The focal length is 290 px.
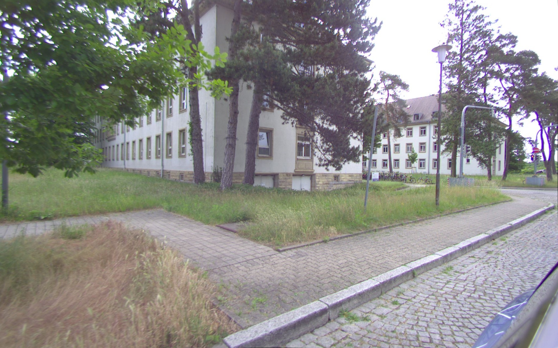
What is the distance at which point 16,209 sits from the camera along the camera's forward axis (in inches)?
289

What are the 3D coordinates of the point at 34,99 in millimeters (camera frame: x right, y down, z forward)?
(-2230, -640, 2669)

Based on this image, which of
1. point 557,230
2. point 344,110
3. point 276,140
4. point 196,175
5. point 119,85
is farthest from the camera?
point 276,140

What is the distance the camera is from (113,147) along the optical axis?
139ft

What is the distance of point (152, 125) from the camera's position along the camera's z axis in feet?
92.8

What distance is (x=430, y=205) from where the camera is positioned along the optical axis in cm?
962

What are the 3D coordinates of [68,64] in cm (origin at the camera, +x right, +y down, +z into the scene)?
(-204, -101, 284)

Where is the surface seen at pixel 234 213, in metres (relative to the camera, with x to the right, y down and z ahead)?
(-0.98, 1.01, 7.01)

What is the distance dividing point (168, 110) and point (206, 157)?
8.79 metres

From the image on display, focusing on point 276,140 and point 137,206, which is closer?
point 137,206

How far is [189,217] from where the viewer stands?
7628mm

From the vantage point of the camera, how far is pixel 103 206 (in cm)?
839

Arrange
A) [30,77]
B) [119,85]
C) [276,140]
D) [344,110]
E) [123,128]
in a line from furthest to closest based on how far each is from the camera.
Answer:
[123,128] > [276,140] > [344,110] > [119,85] > [30,77]

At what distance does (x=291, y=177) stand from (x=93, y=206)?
16.0 m

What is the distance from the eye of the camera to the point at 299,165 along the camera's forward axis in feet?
77.0

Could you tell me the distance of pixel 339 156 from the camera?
15259 mm

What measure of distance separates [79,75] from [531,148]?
45.1 m

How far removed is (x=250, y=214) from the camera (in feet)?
23.3

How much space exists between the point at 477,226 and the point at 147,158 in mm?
28671

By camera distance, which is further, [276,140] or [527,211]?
[276,140]

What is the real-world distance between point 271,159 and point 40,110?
18.8m

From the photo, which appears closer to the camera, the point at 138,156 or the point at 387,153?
the point at 138,156

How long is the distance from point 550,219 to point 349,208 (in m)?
7.99
